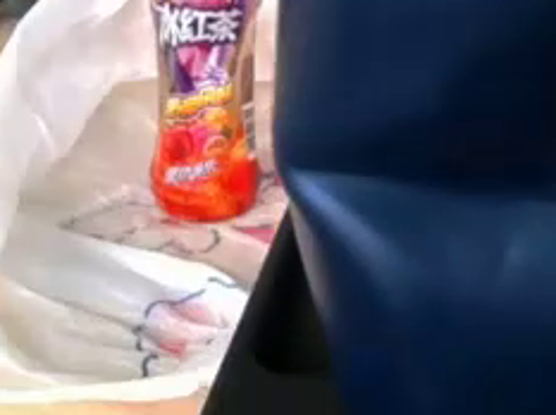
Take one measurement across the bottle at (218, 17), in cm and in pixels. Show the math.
True size ≈ 5.2 cm
Endpoints: (153, 17), (254, 17)
Size in the image = 254 - 153 = 101 px
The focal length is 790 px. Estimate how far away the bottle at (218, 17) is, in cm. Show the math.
Depth = focal length × true size / size in the image = 790 × 5.2 / 101 = 40.7 cm
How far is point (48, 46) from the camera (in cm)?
45.5
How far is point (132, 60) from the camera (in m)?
0.528
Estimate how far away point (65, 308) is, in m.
0.355
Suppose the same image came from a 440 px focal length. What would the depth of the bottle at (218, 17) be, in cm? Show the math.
Depth = focal length × true size / size in the image = 440 × 5.2 / 101 = 22.7 cm
